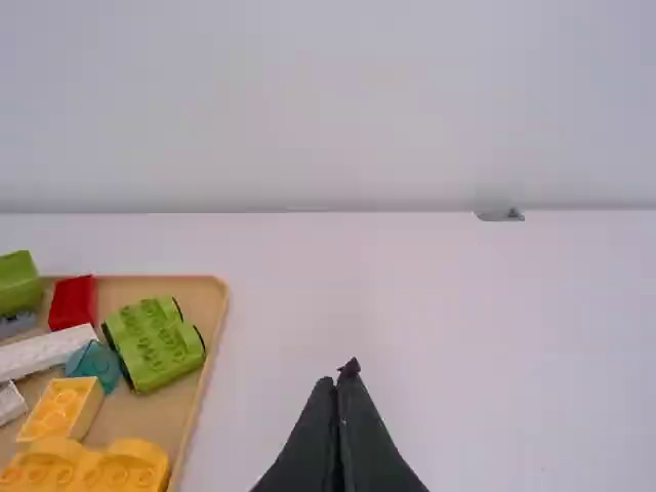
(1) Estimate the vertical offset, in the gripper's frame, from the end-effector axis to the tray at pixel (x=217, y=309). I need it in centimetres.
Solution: Down: 15.2 centimetres.
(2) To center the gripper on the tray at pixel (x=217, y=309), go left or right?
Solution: Left.
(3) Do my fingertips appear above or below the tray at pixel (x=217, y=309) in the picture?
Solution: Below.
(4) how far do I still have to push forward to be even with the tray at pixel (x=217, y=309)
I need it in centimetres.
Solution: About 25.7 centimetres.
